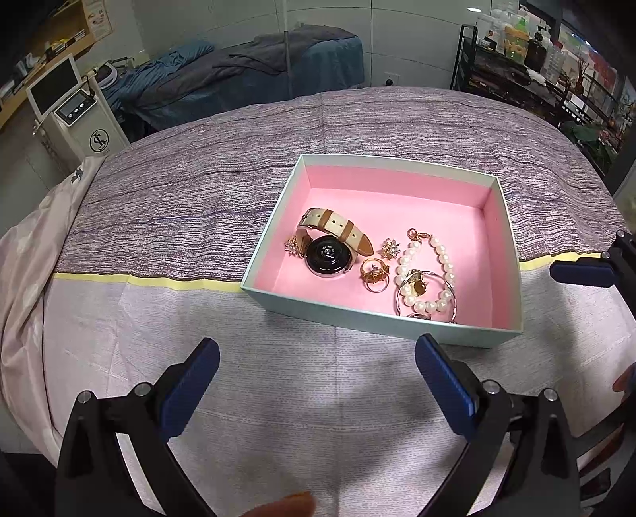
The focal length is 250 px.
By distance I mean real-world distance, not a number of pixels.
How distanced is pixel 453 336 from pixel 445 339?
0.41 inches

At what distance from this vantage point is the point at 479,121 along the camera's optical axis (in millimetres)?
289

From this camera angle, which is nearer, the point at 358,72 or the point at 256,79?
the point at 256,79

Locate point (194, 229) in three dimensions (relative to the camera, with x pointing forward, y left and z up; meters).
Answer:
(0.264, 0.148, 0.047)

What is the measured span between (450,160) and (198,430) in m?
0.399

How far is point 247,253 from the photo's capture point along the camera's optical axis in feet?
0.786

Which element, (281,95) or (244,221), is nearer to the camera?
(244,221)

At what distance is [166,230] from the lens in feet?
0.874

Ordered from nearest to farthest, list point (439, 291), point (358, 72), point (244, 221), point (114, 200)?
point (439, 291) < point (244, 221) < point (114, 200) < point (358, 72)

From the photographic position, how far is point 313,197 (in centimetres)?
26.1

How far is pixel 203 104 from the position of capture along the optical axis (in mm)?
854

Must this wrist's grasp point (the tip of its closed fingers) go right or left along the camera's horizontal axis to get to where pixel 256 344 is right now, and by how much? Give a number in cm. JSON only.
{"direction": "left", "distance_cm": 5.0}

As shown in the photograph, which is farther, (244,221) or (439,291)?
(244,221)

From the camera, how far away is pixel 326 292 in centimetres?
20.7

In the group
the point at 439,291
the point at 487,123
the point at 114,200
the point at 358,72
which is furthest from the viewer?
the point at 358,72

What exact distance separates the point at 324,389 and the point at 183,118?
139.1 cm

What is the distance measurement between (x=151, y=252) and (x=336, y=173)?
0.787 feet

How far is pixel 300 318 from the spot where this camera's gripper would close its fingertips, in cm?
7.0

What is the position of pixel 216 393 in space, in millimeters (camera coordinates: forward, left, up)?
(171, 83, -104)

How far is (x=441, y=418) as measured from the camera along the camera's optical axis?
0.139 metres

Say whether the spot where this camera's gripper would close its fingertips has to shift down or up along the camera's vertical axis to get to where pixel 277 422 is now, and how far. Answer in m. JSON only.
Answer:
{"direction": "down", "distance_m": 0.082}

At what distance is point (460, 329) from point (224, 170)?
1.094 ft

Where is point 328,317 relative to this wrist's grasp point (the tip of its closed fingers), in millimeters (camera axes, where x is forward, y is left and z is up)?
(43, -9, -1)

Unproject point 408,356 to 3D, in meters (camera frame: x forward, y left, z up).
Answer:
(0.168, -0.069, -0.067)

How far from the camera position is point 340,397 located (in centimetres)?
16.2

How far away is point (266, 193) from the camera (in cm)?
27.5

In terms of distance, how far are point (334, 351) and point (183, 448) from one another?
0.529 feet
